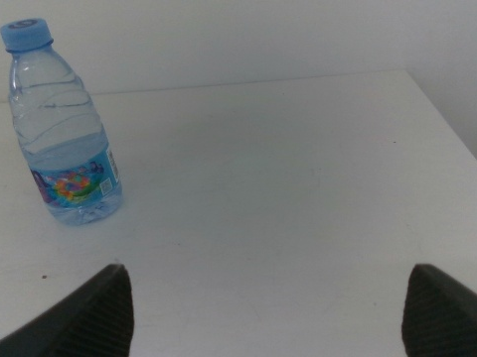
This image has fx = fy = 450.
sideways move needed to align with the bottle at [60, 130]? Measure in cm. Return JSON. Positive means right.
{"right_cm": -14.4}
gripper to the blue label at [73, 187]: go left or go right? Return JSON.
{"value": "left"}
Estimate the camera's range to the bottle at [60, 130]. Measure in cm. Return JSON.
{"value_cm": 33.6}
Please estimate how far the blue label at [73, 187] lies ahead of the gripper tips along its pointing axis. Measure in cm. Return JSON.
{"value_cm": 23.1}
